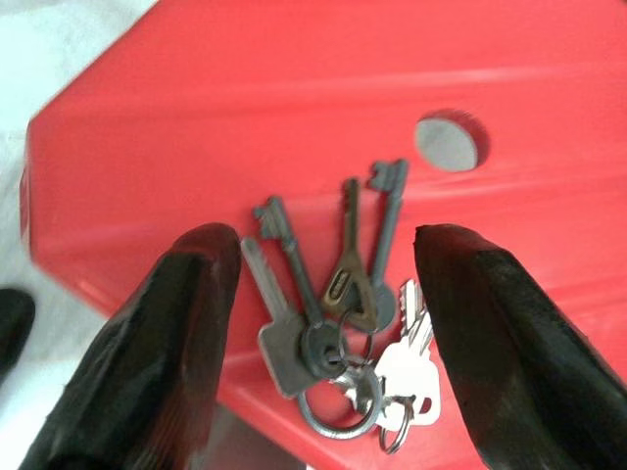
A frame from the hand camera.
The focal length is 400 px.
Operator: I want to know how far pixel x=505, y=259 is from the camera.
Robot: I'd say 6.9 centimetres.
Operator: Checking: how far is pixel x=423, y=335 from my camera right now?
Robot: 12.5 centimetres or so.
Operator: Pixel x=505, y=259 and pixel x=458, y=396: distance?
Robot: They're about 3.0 centimetres apart.
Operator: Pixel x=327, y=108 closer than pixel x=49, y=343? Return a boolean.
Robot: true
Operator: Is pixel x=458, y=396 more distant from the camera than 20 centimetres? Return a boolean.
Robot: false
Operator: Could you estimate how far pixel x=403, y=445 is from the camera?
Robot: 11.8 centimetres, roughly.
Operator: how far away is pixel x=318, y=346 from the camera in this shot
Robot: 11.6 centimetres from the camera.
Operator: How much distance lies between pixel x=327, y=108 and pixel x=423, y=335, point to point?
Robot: About 8.6 centimetres.
